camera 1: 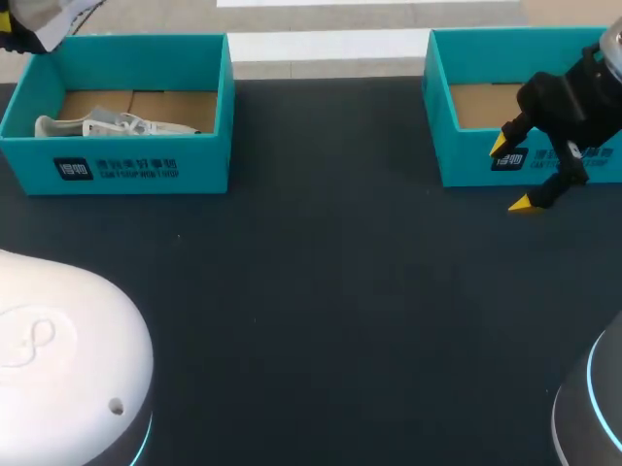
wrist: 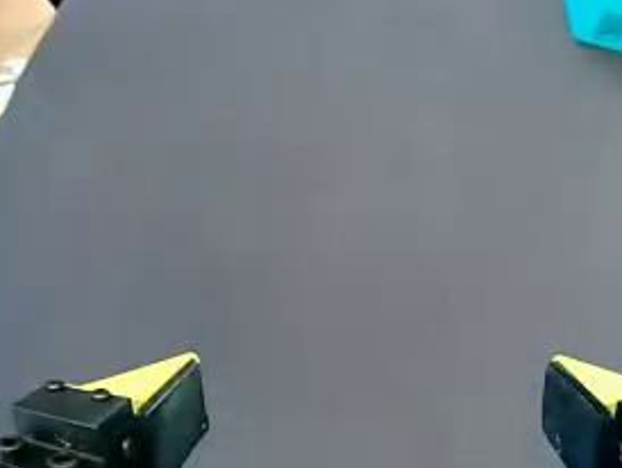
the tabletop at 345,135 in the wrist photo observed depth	42.8 cm
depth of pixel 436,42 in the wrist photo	46.6 cm
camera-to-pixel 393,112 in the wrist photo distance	43.5 cm
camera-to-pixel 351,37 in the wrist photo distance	47.0 cm
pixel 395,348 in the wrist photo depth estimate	36.1 cm
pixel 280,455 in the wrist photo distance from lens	33.6 cm
